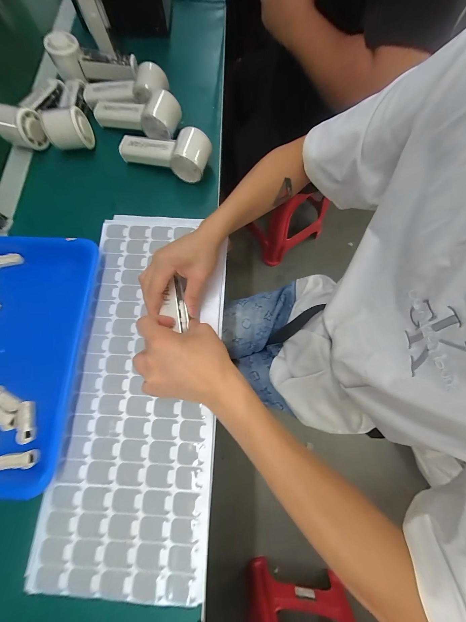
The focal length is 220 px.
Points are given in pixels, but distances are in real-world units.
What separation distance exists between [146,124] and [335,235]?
1.00m

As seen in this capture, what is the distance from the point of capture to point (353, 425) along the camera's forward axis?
40.0 centimetres

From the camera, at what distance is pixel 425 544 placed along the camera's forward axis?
0.17 meters

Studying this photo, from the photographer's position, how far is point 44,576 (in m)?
0.25

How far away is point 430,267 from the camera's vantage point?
0.718 ft

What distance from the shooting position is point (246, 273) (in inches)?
42.36

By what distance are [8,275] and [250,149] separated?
2.506 feet

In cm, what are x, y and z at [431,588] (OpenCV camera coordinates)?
(13.6, 19.0, 15.1)

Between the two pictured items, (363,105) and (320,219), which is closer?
(363,105)

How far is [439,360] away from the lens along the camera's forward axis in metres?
0.22

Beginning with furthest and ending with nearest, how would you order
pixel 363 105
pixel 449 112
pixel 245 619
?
pixel 245 619, pixel 363 105, pixel 449 112

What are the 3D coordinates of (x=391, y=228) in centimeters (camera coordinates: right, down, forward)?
(20.2, -10.5, 28.1)

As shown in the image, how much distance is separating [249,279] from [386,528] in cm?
97.6

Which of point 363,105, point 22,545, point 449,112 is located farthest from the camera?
point 22,545

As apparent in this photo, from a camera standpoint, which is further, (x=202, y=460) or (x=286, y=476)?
(x=202, y=460)

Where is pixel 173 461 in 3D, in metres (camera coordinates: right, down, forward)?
(-0.075, 0.190, 0.279)

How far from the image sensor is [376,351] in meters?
0.29

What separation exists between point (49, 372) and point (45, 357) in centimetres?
2.2

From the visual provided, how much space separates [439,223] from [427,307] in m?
0.08

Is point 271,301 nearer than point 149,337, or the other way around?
point 149,337

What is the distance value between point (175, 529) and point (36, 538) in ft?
0.54

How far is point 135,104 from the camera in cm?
39.0

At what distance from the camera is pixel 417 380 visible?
234 mm
